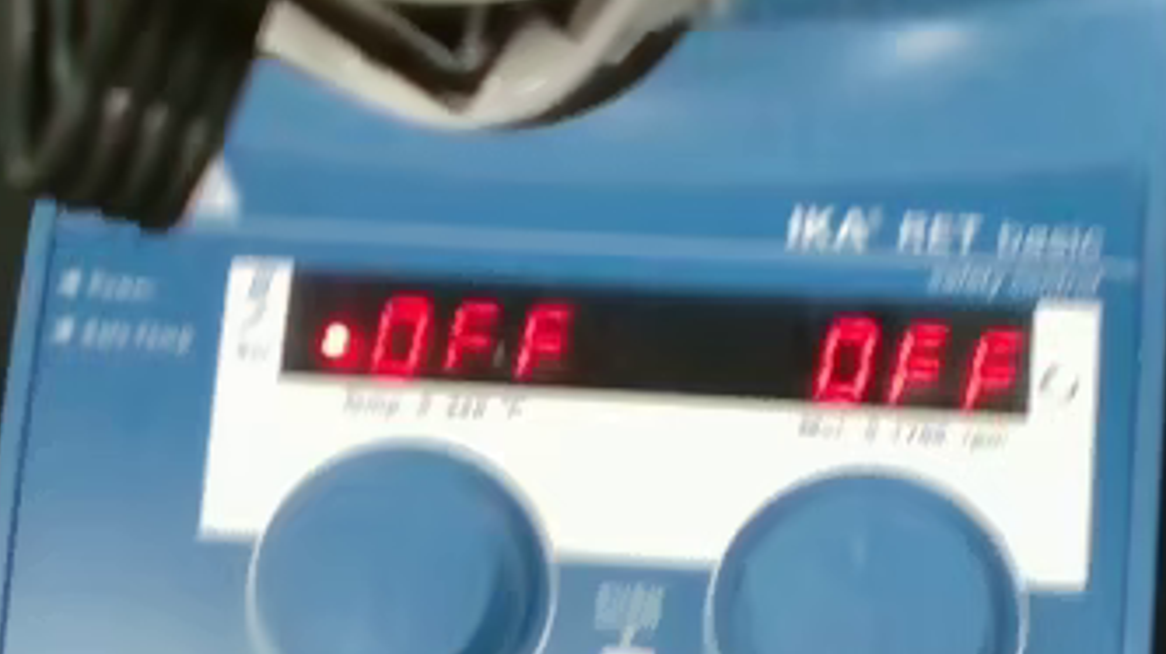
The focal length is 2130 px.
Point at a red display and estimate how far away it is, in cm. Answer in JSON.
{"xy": [372, 330], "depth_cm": 30.3}
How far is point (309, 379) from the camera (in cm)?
30.2
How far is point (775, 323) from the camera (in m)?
0.30
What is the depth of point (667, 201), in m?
0.31
